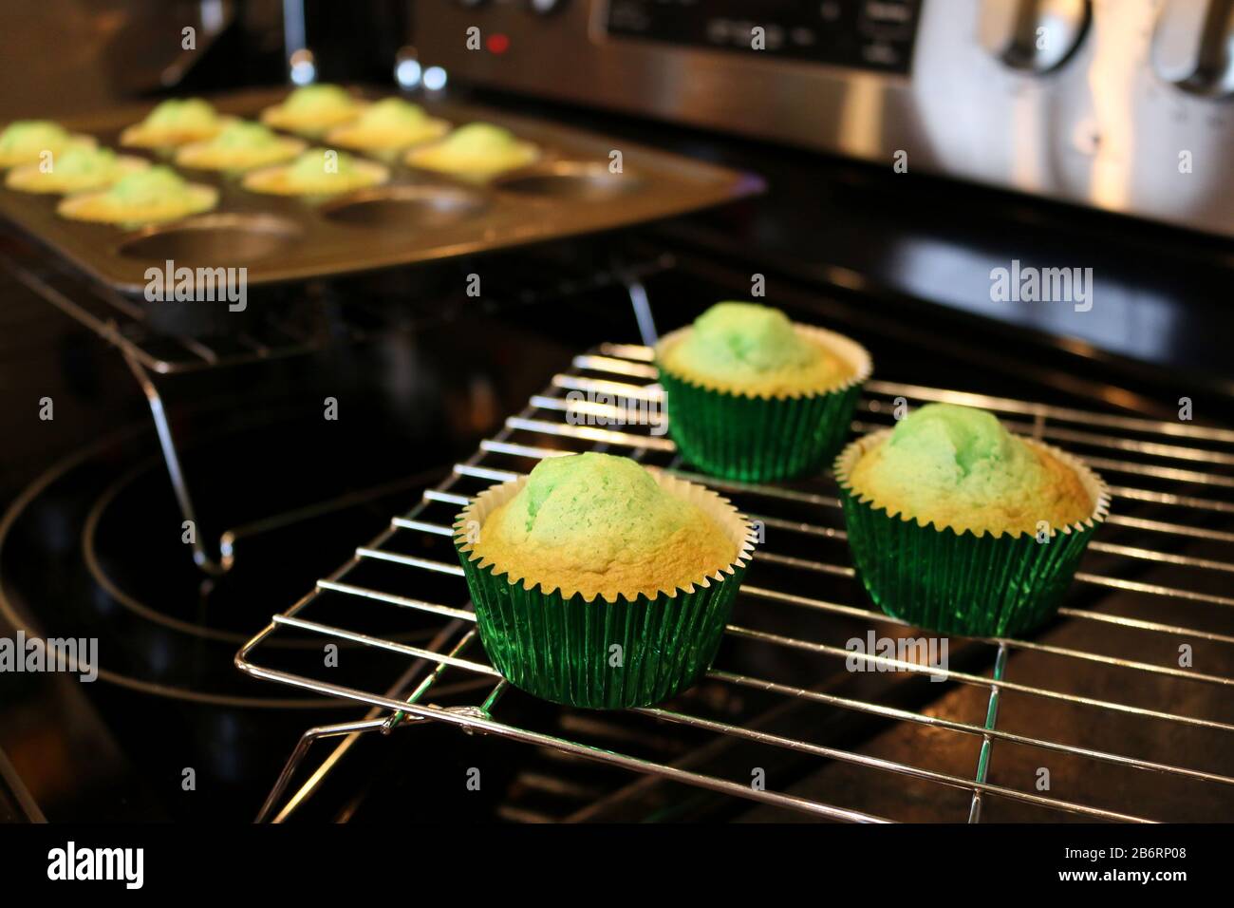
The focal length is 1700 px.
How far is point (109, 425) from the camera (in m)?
0.609
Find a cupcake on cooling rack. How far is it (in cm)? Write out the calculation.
Pixel: (603, 579)
Opposite edges: (464, 567), (736, 590)
Span in the image = sqrt((736 - 464)**2 + (590 - 567)**2) = 273 px
True span ~ 6.5 cm
Depth = focal length * true span / span in the image = 1700 * 6.5 / 273 = 40.5 cm
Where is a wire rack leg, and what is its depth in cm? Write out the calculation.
Pixel: (173, 467)
Opposite edges: (121, 349), (213, 576)
Span in the image = sqrt((213 - 121)**2 + (576 - 349)**2) = 245 px
True span ~ 7.4 cm
Depth = focal length * true span / span in the image = 1700 * 7.4 / 245 = 51.3 cm
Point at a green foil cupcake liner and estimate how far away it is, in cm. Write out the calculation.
Pixel: (600, 624)
Opposite edges: (476, 619), (728, 614)
Span in the image = sqrt((728 - 476)**2 + (619 - 614)**2) = 252 px
True span ~ 5.9 cm
Depth = focal length * true span / span in the image = 1700 * 5.9 / 252 = 39.8 cm
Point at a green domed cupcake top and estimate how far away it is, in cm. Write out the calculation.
Pixel: (601, 530)
Opposite edges: (485, 520), (735, 545)
Span in the image = sqrt((735 - 485)**2 + (545 - 520)**2) = 251 px
True span ~ 6.0 cm
Depth = focal length * true span / span in the image = 1700 * 6.0 / 251 = 40.6 cm
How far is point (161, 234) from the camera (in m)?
0.573
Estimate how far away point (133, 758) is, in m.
0.423
